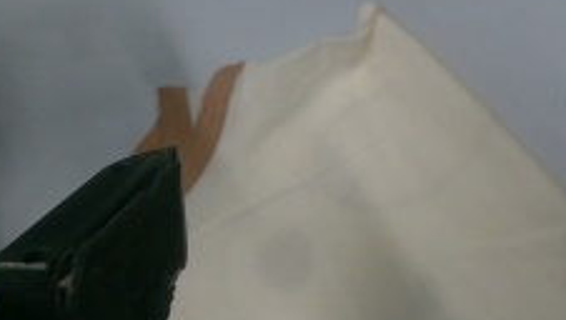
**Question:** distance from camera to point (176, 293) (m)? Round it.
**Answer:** 0.20 m.

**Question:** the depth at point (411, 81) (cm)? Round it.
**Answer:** 22 cm.

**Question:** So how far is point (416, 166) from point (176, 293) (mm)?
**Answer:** 98 mm.

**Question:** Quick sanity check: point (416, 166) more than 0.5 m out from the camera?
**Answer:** No.

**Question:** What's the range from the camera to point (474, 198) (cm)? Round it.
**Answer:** 19 cm.

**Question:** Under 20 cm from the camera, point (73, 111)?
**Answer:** No.

